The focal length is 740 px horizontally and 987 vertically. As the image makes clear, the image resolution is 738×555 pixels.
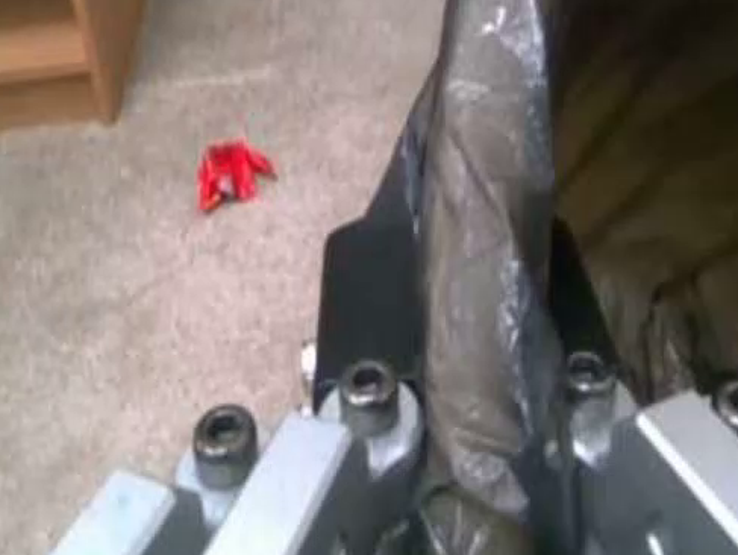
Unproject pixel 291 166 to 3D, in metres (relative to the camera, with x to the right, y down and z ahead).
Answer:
(-0.089, -0.098, 0.856)

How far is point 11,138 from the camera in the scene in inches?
36.17

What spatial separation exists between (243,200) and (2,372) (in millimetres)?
269

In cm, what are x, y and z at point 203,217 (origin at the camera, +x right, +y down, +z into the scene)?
(-17.9, -5.1, 81.4)

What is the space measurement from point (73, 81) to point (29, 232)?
174 mm

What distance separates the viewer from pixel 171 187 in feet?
2.773

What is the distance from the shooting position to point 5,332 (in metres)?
0.731

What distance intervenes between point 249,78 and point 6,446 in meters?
0.463

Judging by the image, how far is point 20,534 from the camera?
606 mm

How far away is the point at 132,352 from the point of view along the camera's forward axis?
2.326 ft

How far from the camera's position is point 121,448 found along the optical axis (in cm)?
64.5

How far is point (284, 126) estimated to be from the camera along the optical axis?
2.956ft

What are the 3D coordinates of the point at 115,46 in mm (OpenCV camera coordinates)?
(-325, -224, 947)

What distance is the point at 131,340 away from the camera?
2.352ft

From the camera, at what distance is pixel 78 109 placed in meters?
0.929
